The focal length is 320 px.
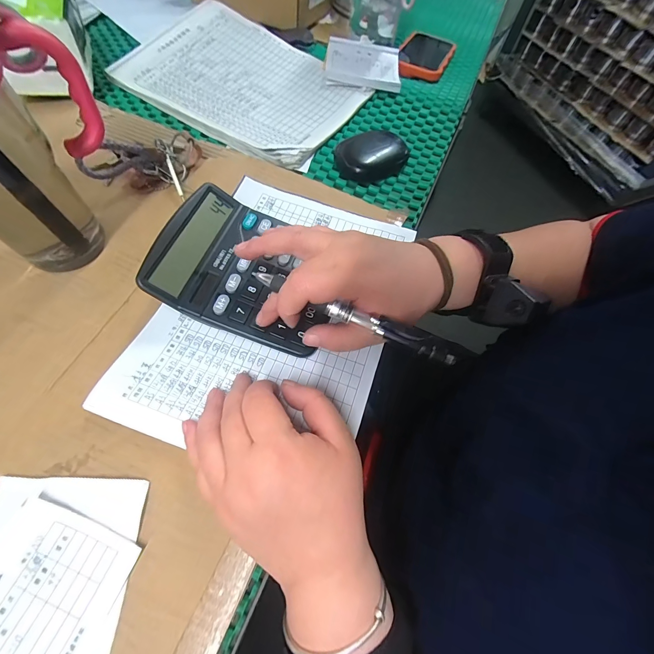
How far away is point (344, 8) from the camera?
553 mm

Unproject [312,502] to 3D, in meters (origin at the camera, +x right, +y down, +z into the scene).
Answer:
(-0.008, 0.095, 0.173)

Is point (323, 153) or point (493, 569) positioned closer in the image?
point (493, 569)

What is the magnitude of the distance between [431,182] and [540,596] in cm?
38.9

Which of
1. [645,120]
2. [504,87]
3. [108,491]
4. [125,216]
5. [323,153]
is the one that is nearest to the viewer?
[108,491]

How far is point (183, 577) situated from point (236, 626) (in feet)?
0.14

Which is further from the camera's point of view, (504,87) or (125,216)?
(504,87)

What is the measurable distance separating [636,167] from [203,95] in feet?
7.01

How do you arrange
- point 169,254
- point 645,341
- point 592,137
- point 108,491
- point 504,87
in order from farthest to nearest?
1. point 504,87
2. point 592,137
3. point 169,254
4. point 108,491
5. point 645,341

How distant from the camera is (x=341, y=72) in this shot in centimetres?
44.9

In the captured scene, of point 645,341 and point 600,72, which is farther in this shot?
point 600,72

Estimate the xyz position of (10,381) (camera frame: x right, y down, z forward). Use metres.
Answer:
(-0.241, 0.042, 0.245)

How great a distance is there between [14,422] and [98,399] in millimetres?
67

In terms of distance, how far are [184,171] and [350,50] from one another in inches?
12.94

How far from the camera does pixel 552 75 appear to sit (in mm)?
1997

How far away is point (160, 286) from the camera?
241 mm

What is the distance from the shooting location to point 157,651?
18.4 cm

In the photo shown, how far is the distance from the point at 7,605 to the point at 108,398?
4.83 inches

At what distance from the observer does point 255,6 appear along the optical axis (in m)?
0.51

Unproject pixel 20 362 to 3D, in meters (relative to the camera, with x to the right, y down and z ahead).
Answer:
(-0.240, 0.028, 0.251)

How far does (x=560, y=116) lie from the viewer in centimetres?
192.9

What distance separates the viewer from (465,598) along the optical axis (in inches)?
7.27

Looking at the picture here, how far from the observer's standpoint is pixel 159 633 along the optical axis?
0.19m
